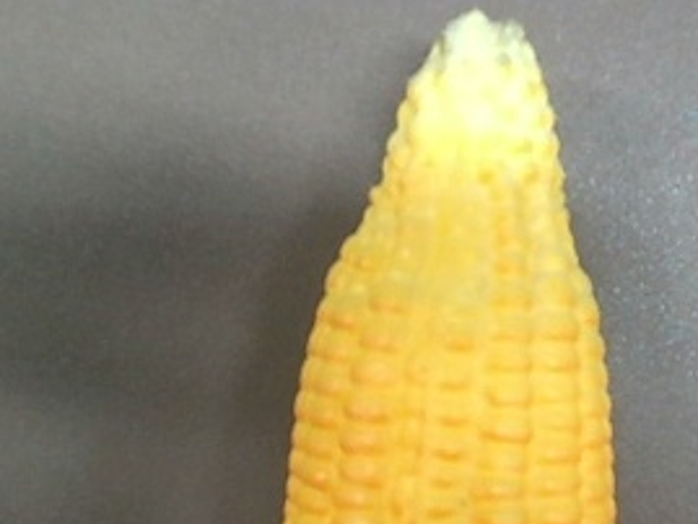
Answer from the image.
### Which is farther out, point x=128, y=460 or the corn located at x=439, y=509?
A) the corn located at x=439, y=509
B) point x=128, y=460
B) point x=128, y=460

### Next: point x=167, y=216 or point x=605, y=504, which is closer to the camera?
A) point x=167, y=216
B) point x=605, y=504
B) point x=605, y=504

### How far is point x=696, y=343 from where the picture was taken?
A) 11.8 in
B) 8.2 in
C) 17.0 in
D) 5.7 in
D) 5.7 in

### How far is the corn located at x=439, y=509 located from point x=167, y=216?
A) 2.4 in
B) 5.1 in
A) 2.4 in

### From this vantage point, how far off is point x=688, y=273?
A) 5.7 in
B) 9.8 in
A) 5.7 in

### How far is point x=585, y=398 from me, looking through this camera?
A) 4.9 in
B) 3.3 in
A) 4.9 in

